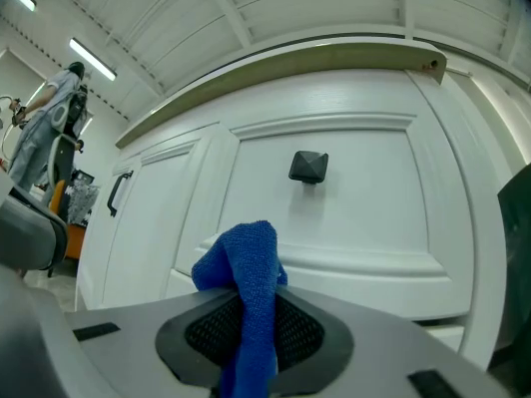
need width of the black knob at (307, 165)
2.9 cm.
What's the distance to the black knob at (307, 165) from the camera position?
11.9 cm.
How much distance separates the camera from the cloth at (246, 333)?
7.7 cm.
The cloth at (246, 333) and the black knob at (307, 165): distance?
13.0 cm.
